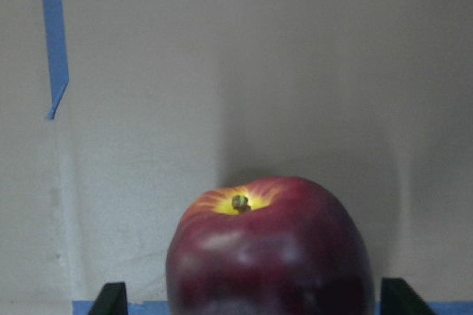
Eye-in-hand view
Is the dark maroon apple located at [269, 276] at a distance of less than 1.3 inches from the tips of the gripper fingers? Yep
